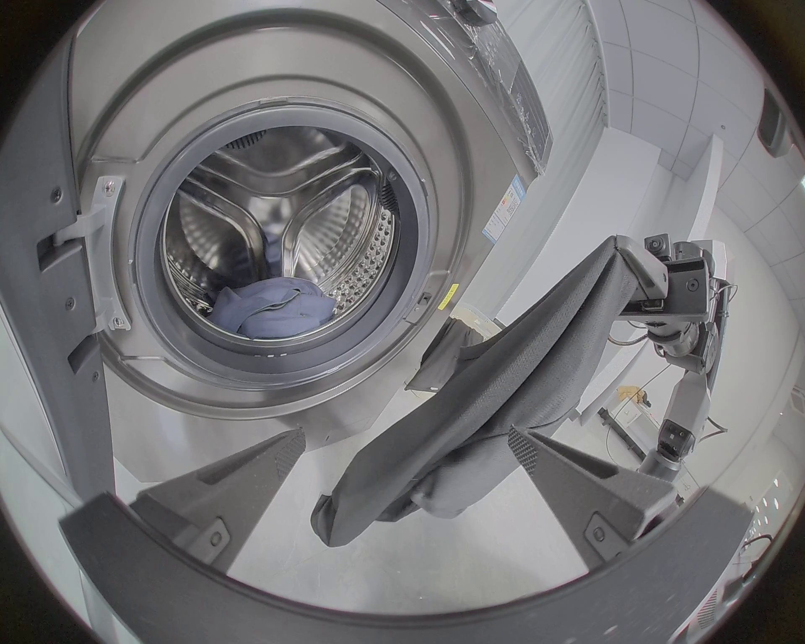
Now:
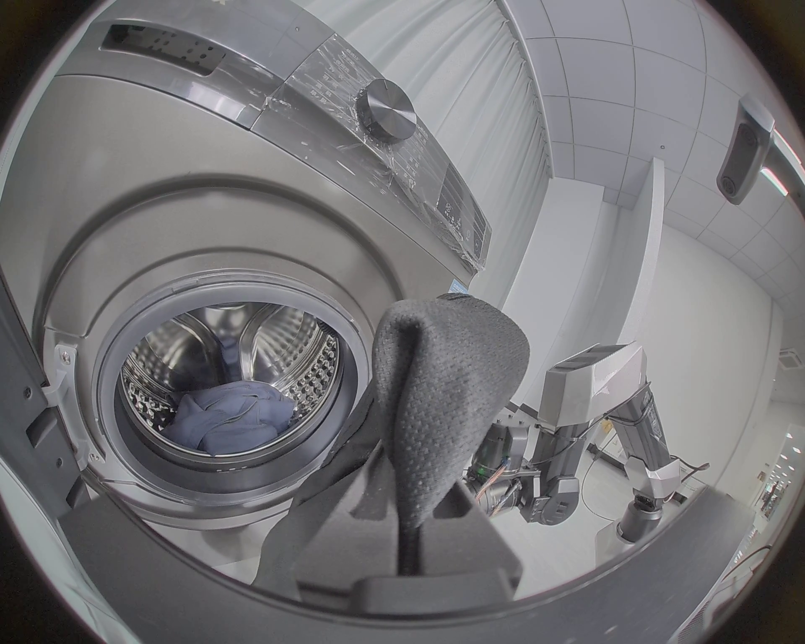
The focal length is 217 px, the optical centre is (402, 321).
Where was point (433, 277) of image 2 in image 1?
[499, 162]
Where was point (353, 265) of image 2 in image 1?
[428, 125]
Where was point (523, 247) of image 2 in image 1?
[569, 192]
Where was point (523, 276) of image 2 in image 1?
[565, 223]
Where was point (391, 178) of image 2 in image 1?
[474, 52]
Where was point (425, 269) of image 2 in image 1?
[494, 150]
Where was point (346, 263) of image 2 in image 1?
[423, 120]
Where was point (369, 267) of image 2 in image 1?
[444, 131]
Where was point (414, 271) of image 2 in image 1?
[484, 148]
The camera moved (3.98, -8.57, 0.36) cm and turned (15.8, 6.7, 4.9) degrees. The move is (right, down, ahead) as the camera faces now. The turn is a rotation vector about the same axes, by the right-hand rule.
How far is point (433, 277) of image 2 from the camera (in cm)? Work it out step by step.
In image 1: (499, 162)
Lens distortion: too large to triangulate
Estimated depth ≈ 29.2 cm
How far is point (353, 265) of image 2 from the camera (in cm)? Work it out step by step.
In image 1: (428, 125)
Lens distortion: too large to triangulate
Estimated depth ≈ 21.3 cm
